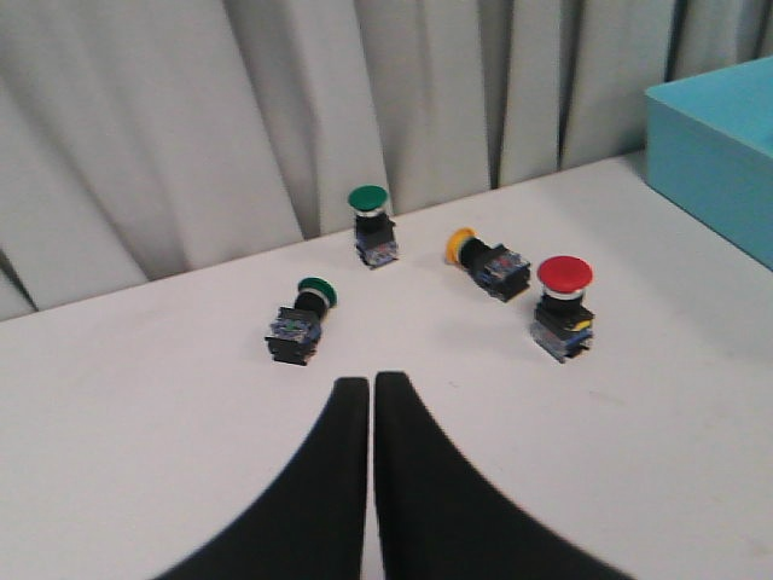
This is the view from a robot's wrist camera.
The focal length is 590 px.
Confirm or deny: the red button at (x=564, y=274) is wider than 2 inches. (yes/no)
no
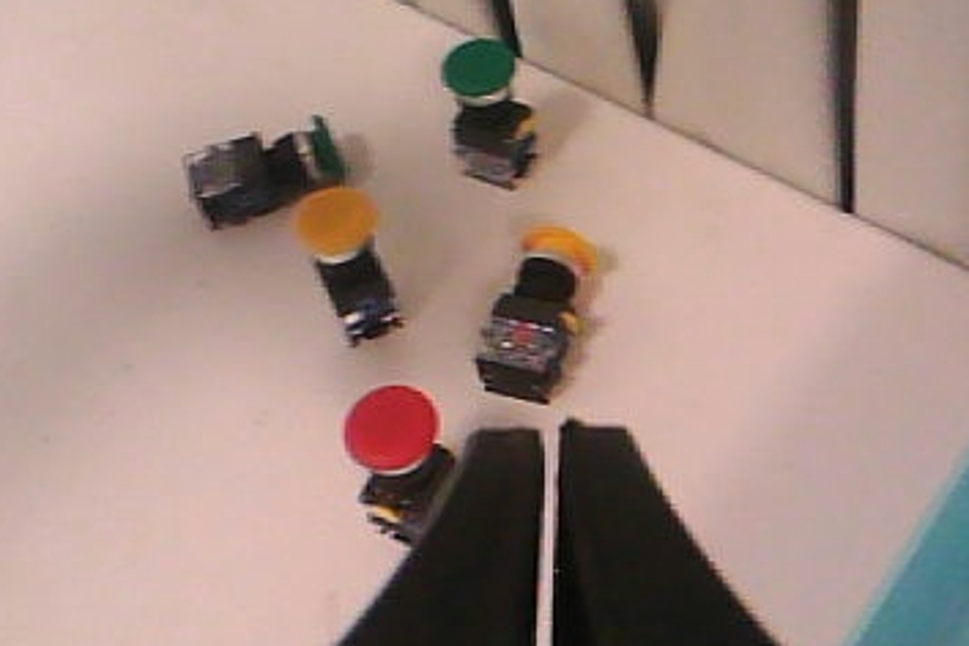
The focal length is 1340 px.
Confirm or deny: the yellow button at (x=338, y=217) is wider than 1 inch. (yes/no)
yes
